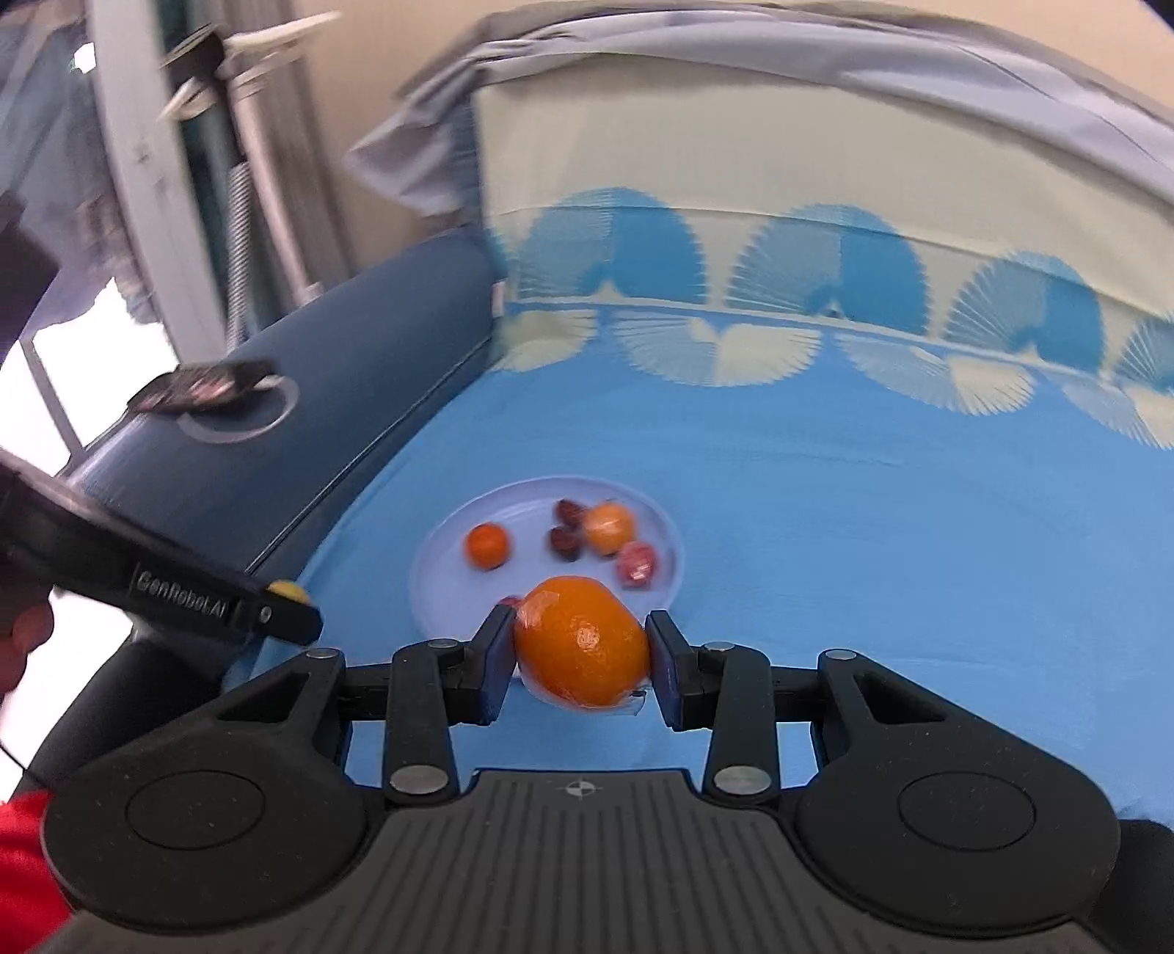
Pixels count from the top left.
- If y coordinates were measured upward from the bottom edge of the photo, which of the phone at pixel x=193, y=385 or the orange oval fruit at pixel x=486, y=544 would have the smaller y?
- The orange oval fruit.
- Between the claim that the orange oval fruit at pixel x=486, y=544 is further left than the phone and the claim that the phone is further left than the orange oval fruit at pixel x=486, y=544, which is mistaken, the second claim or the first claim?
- The first claim.
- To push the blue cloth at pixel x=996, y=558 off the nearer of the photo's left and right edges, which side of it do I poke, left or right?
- Left.
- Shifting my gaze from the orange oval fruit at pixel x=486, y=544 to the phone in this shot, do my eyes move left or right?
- Left.
